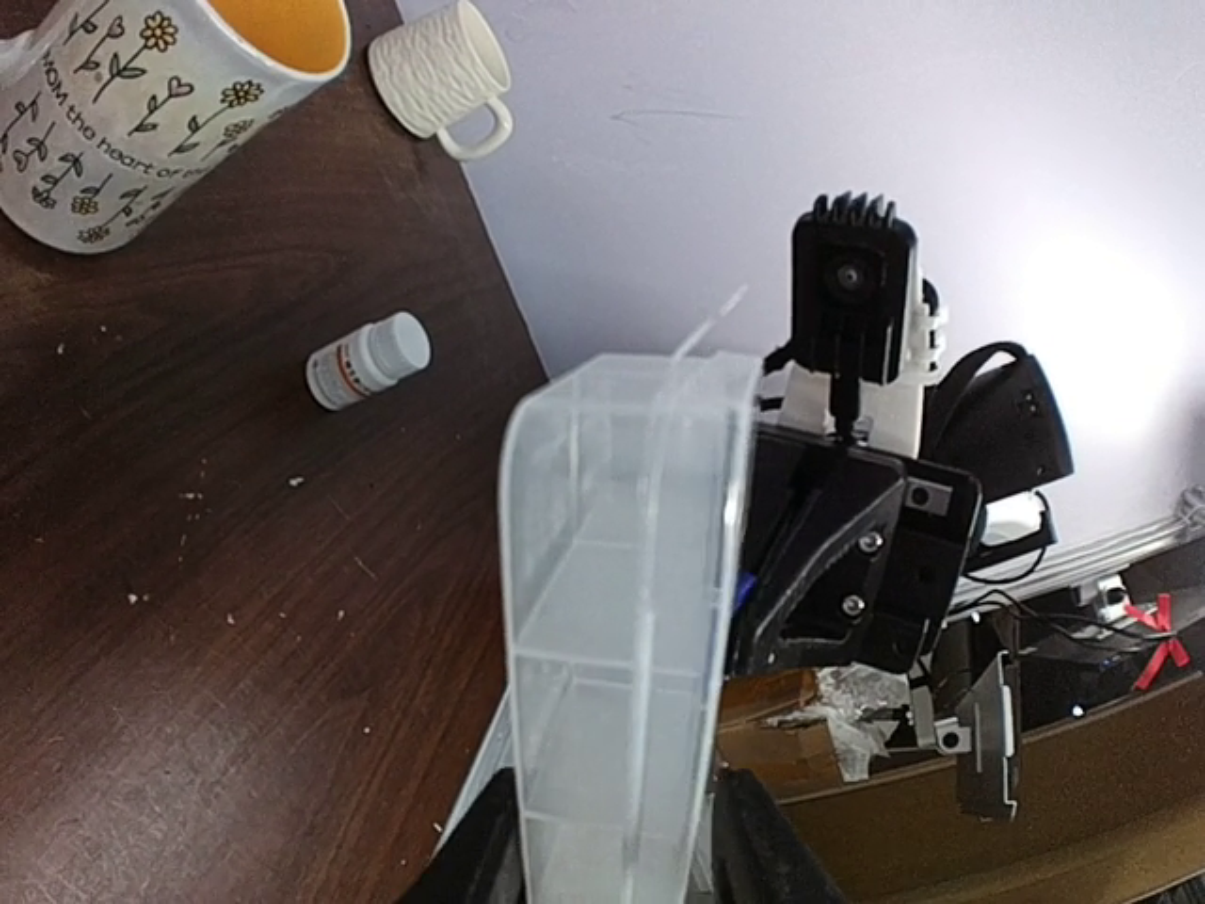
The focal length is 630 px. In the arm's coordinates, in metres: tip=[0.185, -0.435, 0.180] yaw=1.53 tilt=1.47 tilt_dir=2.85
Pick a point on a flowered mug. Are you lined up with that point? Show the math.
Flowered mug: pixel (127, 95)
Going straight down, the gripper lands at: (126, 807)
Gap right in the image ~ -0.152 m
Gap up in the image ~ 0.115 m
Image right, in the arm's axes = (cos(yaw), sin(yaw)) = (cos(1.53), sin(1.53)) = (0.041, 0.999)
Image up, in the arm's axes = (-sin(yaw), cos(yaw)) = (-0.999, 0.041)
Move = gap right * image right + gap up * image up = -0.152 * (0.041, 0.999) + 0.115 * (-0.999, 0.041) = (-0.121, -0.147) m
New position = tip + move = (0.185, -0.435) + (-0.121, -0.147) = (0.064, -0.582) m
Length of the move = sqrt((-0.121)**2 + (-0.147)**2) = 0.190 m
Lined up (within 0.02 m)? 0.190 >= 0.02, so no
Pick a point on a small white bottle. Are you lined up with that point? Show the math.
Small white bottle: pixel (383, 353)
Going straight down, the gripper lands at: (126, 807)
Gap right in the image ~ -0.015 m, after correcting for the viewing angle (in raw pixels, the point is right of the landing spot)
Gap up in the image ~ 0.209 m
Image right, in the arm's axes = (cos(yaw), sin(yaw)) = (cos(1.53), sin(1.53)) = (0.041, 0.999)
Image up, in the arm's axes = (-sin(yaw), cos(yaw)) = (-0.999, 0.041)
Move = gap right * image right + gap up * image up = -0.015 * (0.041, 0.999) + 0.209 * (-0.999, 0.041) = (-0.209, -0.006) m
New position = tip + move = (0.185, -0.435) + (-0.209, -0.006) = (-0.024, -0.441) m
Length of the move = sqrt((-0.209)**2 + (-0.006)**2) = 0.209 m
Lined up (within 0.02 m)? 0.209 >= 0.02, so no
